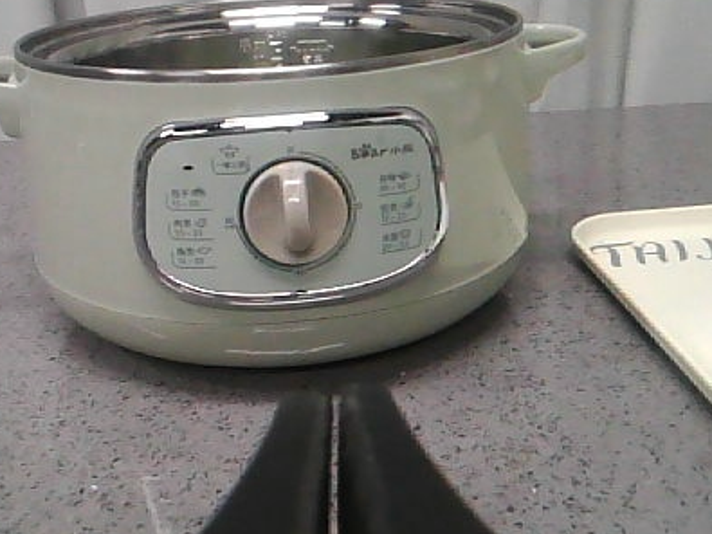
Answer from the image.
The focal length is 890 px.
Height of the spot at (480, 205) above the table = 6.8 cm
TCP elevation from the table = 12.3 cm
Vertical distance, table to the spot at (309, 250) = 7.1 cm
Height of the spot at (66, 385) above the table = 0.0 cm
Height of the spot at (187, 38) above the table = 11.8 cm
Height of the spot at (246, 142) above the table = 11.1 cm
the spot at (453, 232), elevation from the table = 6.2 cm
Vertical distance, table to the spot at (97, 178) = 9.4 cm
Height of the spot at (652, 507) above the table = 0.0 cm
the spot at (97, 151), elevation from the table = 10.4 cm
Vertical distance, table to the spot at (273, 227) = 8.1 cm
